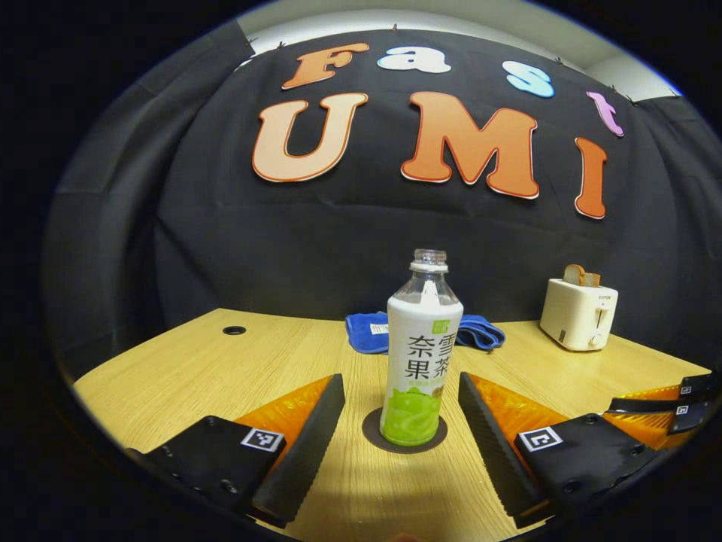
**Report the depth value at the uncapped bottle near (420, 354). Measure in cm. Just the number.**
16.8

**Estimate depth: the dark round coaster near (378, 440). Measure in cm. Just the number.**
20.0

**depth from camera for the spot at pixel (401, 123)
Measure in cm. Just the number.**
48.6

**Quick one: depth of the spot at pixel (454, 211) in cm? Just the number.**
52.6

